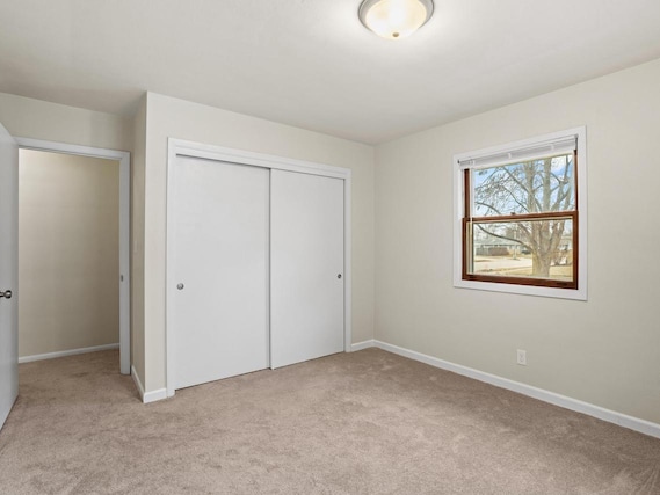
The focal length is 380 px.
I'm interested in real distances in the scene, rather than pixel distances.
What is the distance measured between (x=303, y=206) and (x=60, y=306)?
9.41ft

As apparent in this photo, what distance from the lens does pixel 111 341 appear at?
14.8 ft

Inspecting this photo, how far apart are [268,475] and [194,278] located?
5.87ft

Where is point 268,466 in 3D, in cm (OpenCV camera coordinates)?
(-33, 120, 208)

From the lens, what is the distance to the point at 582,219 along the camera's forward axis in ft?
8.75

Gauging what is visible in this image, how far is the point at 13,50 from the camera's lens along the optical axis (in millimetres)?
2370

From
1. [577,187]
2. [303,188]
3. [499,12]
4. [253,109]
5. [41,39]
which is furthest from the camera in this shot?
[303,188]

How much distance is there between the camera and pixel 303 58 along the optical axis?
2.41m

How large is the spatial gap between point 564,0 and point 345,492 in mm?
2620

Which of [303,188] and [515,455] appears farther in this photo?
[303,188]

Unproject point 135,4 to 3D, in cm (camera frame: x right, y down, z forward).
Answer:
(-96, -120, 190)

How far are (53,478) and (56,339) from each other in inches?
105

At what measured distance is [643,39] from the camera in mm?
2097

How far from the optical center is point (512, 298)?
311 cm

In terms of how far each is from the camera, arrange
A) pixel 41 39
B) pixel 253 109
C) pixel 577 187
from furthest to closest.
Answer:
pixel 253 109 > pixel 577 187 > pixel 41 39

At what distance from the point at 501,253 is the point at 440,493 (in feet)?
6.92

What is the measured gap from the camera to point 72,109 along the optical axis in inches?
131

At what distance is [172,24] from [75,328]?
364cm

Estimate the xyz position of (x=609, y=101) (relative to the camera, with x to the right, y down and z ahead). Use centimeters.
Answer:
(192, -100, 253)

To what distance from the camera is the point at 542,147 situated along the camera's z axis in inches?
114

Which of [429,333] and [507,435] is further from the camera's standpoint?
[429,333]

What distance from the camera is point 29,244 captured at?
4.10 metres

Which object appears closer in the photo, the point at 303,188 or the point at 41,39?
the point at 41,39
